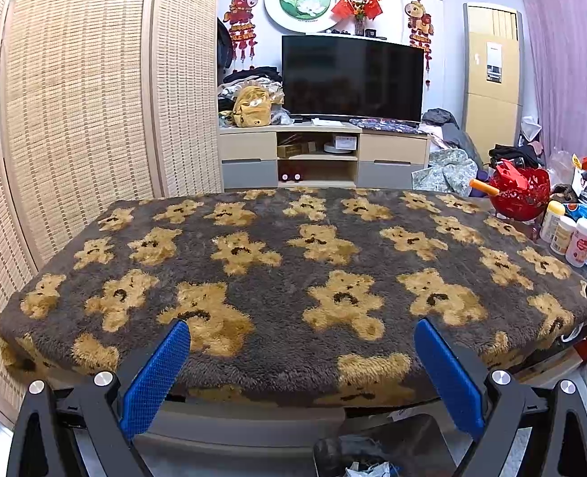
distance from camera to the surface at <383, 71>?
Options: 2.8m | 1.7m
1.7m
please estimate depth for the surface at <465, 93>
Options: 7.2m | 0.8m | 1.6m | 3.4m
1.6m
Depth-wise, the surface at <170, 101> or the surface at <299, 90>: which comes first?
Options: the surface at <299, 90> | the surface at <170, 101>
the surface at <170, 101>
Which is nearest the camera out of the surface at <89, 354> and the surface at <441, 161>?
Options: the surface at <441, 161> | the surface at <89, 354>
the surface at <89, 354>
Depth estimate for the surface at <120, 326>, please.
Options: 0.6m | 0.3m
0.3m
Tell me how far it is between the surface at <89, 354> and the surface at <170, 101>.
Options: 2.8m | 0.5m | 1.5m | 0.8m
0.8m
